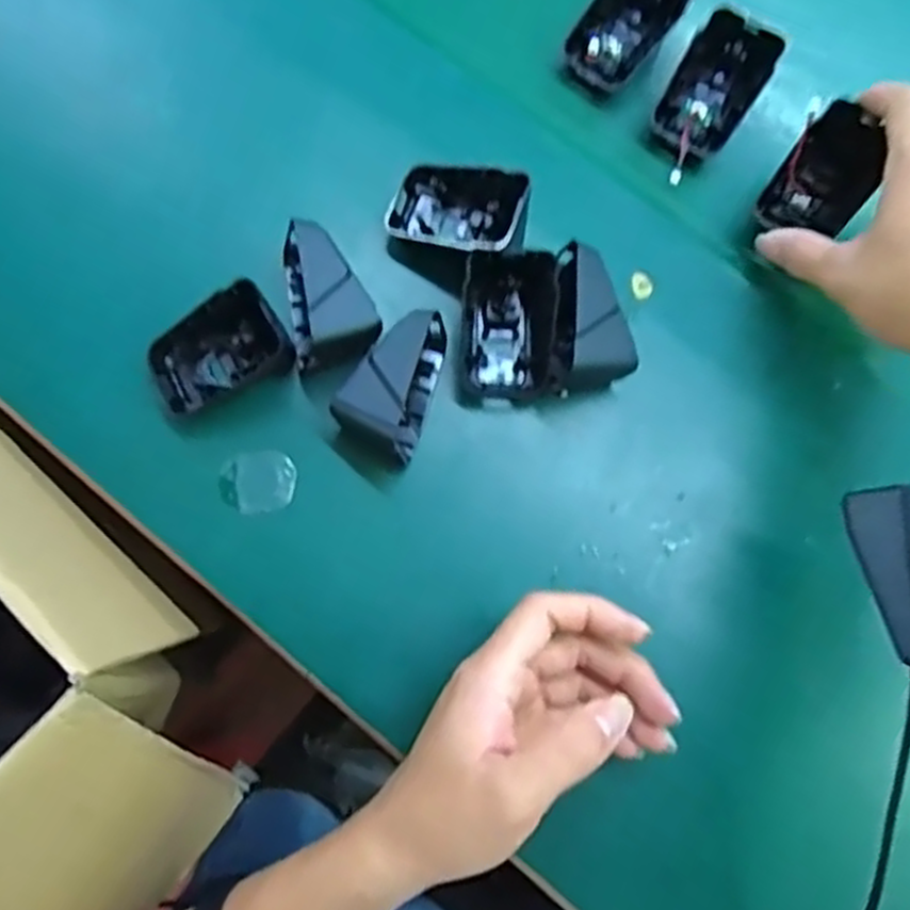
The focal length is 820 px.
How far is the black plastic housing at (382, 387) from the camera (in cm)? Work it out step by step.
Endpoints: (439, 313), (359, 435)
Physical span ≈ 7.0 cm
Span in the image = √((439 - 359)² + (435 - 313)²) = 146 px
Distance from the camera = focal length × physical span / span in the image = 820 × 7.0 / 146 = 39.3 cm
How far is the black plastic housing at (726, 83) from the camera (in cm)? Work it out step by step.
Endpoints: (745, 19), (673, 152)
Physical span ≈ 8.0 cm
Span in the image = √((745 - 673)² + (152 - 19)²) = 151 px
Distance from the camera = focal length × physical span / span in the image = 820 × 8.0 / 151 = 43.4 cm
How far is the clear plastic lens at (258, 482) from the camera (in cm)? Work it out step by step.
Endpoints: (218, 481), (297, 481)
Physical span ≈ 3.9 cm
Span in the image = 297 - 218 = 79 px
Distance from the camera = focal length × physical span / span in the image = 820 × 3.9 / 79 = 40.5 cm
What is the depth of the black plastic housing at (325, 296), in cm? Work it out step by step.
Endpoints: (302, 218), (327, 368)
Physical span ≈ 7.4 cm
Span in the image = √((327 - 302)² + (368 - 218)²) = 152 px
Distance from the camera = focal length × physical span / span in the image = 820 × 7.4 / 152 = 39.9 cm
